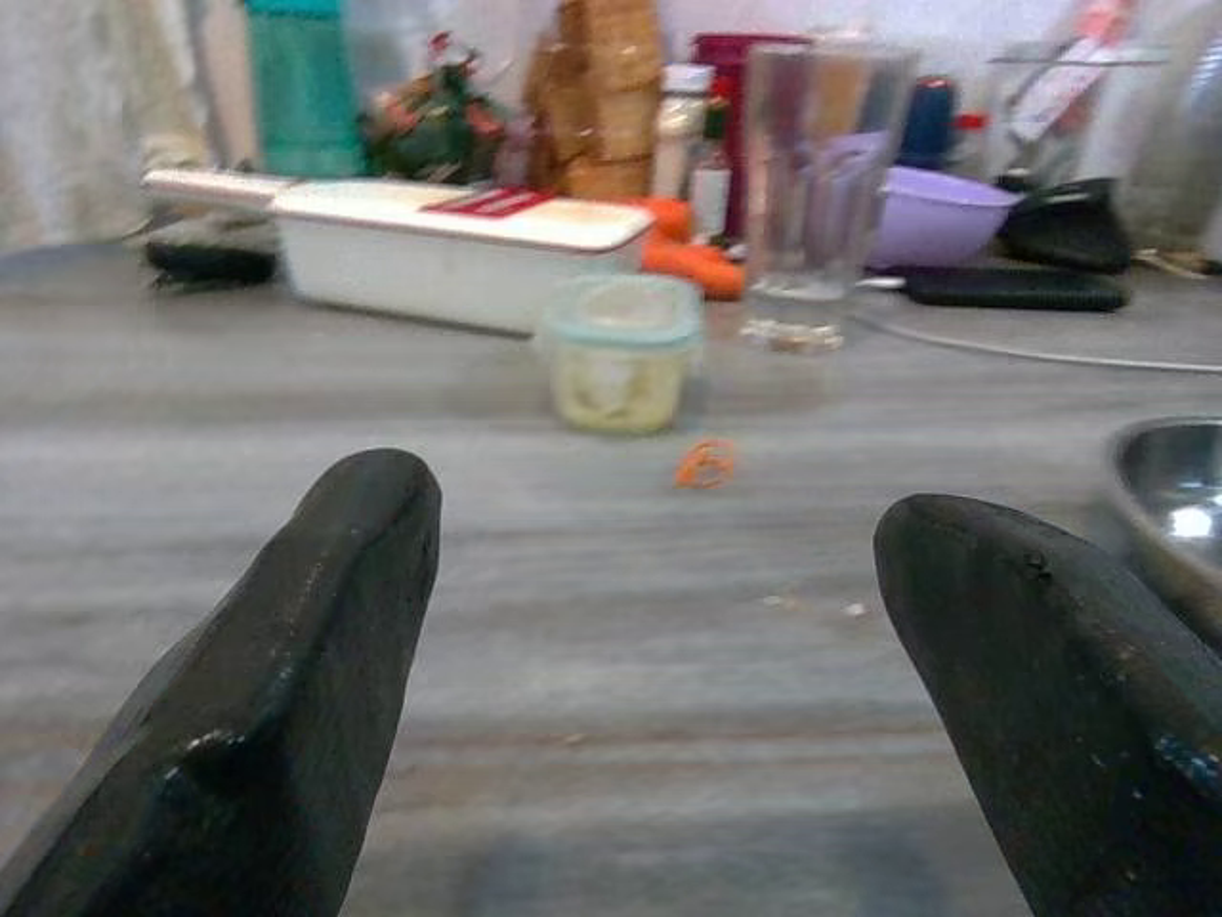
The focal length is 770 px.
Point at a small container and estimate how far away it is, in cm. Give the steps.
Location: (621, 335)
Edge pixels: (547, 354), (694, 354)
Apparent size = 694 - 547 = 147 px
Real size: about 5.8 cm
Depth = focal length * real size / apparent size = 770 * 5.8 / 147 = 30.4 cm
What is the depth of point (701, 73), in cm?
58.8
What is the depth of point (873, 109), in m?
0.360
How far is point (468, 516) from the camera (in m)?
0.252
